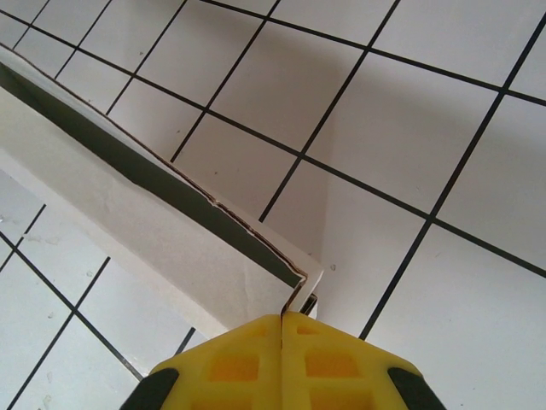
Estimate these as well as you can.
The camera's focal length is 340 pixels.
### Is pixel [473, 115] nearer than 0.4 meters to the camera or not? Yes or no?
yes

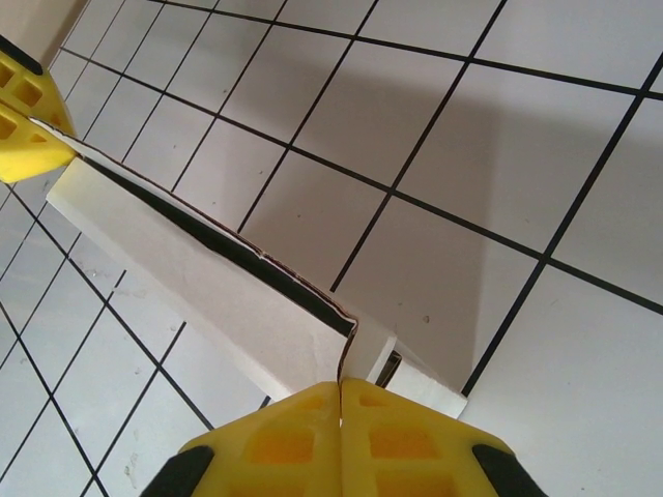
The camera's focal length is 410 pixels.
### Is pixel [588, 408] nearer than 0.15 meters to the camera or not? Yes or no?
no

